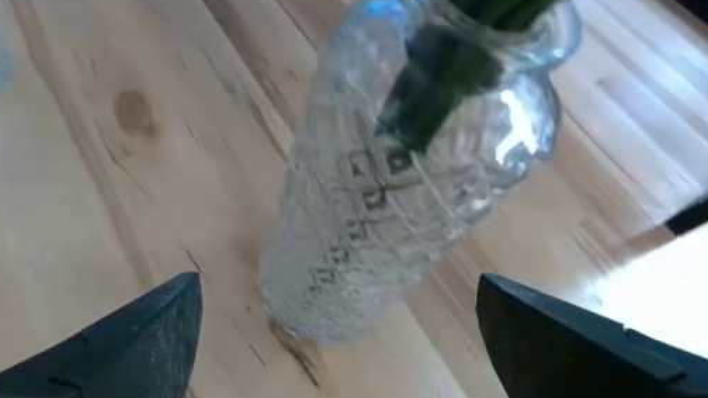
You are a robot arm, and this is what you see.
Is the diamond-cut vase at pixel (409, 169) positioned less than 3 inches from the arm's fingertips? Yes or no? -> yes
